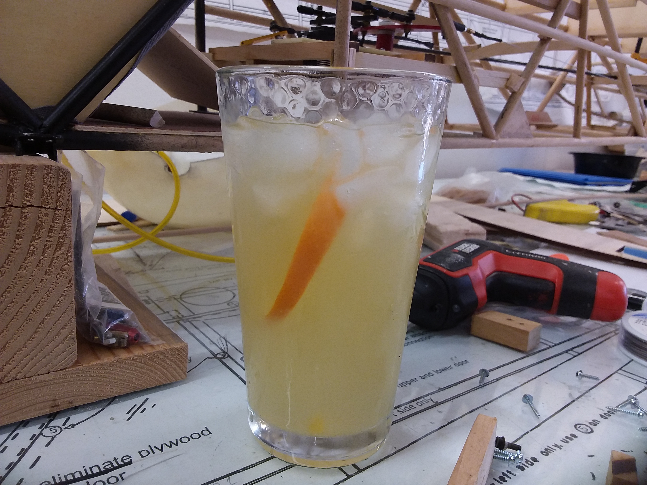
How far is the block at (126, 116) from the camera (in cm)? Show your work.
Endpoints: (94, 111), (164, 121)
Actual size ≈ 4.7 cm
Size in the image = √((164 - 94)² + (121 - 111)²) = 71 px
Focal length ≈ 500 px
Distance = focal length · actual size / size in the image = 500 · 4.7 / 71 = 33.1 cm
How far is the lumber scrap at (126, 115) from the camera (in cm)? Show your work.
Endpoints: (94, 111), (164, 121)
Actual size ≈ 4.6 cm
Size in the image = √((164 - 94)² + (121 - 111)²) = 71 px
Distance = focal length · actual size / size in the image = 500 · 4.6 / 71 = 32.4 cm
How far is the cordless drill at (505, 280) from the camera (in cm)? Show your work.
Endpoints: (414, 291), (624, 282)
Actual size ≈ 15.0 cm
Size in the image = √((624 - 414)² + (291 - 282)²) = 210 px
Distance = focal length · actual size / size in the image = 500 · 15.0 / 210 = 35.7 cm
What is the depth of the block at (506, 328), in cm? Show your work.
Endpoints: (471, 320), (539, 339)
Actual size ≈ 4.7 cm
Size in the image = √((539 - 471)² + (339 - 320)²) = 71 px
Distance = focal length · actual size / size in the image = 500 · 4.7 / 71 = 33.1 cm
